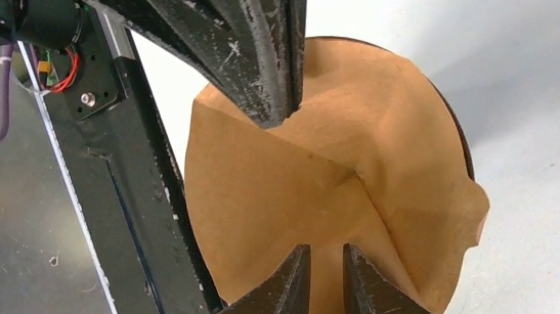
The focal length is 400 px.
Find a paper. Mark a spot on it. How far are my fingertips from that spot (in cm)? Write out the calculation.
Where the fingertips would meet: pixel (325, 252), depth ~ 14.9 cm
Paper: pixel (361, 169), depth ~ 18.5 cm
Forward = object depth - fingertip depth = 18.5 - 14.9 = 3.6 cm
Right of the fingertips ~ 1.6 cm
Down from the fingertips ~ -3.4 cm
Total distance = sqrt(forward**2 + right**2 + down**2) = sqrt(3.6**2 + 1.6**2 + (-3.4)**2) = 5.2 cm
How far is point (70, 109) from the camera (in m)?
0.43
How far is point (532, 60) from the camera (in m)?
0.29
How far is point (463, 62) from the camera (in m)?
0.31
